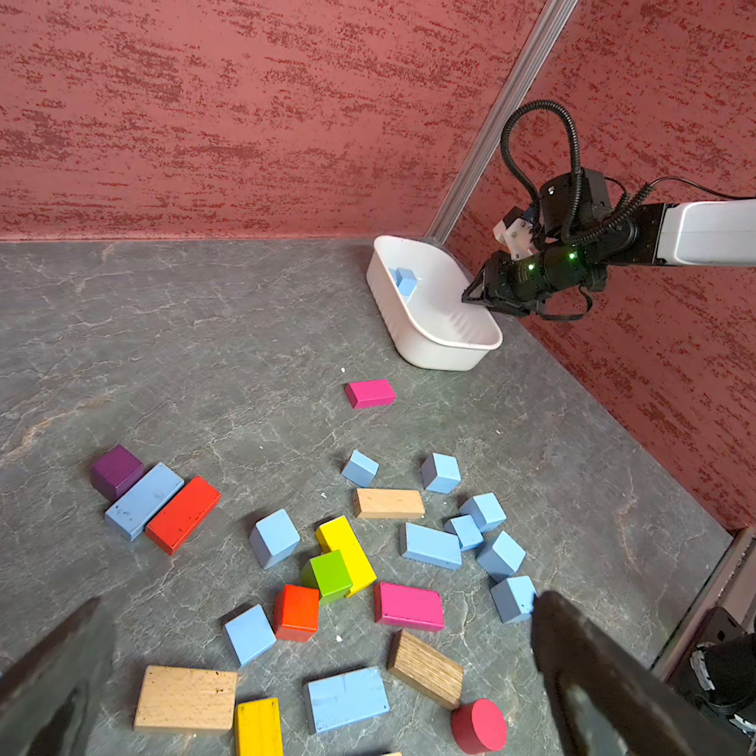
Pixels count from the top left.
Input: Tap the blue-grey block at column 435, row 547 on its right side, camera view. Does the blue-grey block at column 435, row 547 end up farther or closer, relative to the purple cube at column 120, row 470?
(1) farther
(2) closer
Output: (2) closer
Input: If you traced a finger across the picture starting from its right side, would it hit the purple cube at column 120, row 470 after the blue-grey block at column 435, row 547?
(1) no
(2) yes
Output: (2) yes
